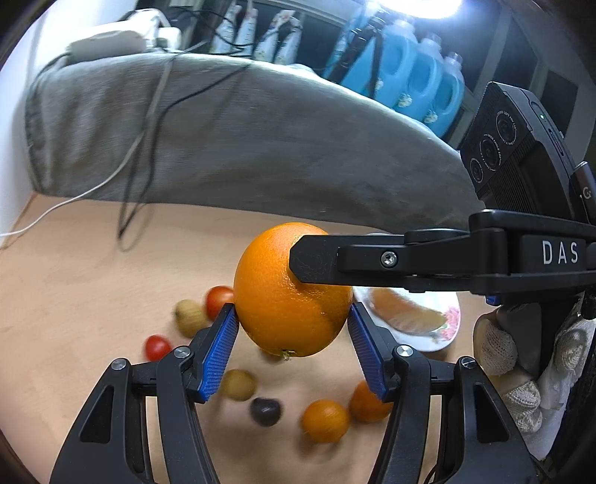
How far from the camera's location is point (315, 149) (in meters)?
0.255

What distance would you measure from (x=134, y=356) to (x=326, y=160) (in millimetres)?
290

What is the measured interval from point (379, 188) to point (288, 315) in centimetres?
28.3

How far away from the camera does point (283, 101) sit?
0.205m

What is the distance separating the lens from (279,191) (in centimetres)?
29.2

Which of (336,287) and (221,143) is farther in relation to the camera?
(221,143)

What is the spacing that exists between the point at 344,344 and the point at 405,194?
256 millimetres

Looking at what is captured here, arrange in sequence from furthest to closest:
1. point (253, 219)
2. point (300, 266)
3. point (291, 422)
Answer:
point (253, 219) → point (291, 422) → point (300, 266)

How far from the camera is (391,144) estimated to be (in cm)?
26.3

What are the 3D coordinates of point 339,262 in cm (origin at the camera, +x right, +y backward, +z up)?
(1.5, -7.6, -0.5)

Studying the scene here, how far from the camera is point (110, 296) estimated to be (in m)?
0.158

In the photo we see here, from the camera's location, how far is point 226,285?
8.47 inches

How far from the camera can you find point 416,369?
2.39 inches

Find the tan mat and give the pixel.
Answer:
(75, 283)

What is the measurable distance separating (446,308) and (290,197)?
0.875 feet

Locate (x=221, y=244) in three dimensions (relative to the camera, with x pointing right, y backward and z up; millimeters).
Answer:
(-80, -248, 3)

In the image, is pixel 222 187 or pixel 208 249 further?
pixel 222 187

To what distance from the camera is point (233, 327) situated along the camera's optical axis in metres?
0.104

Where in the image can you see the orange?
(287, 294)
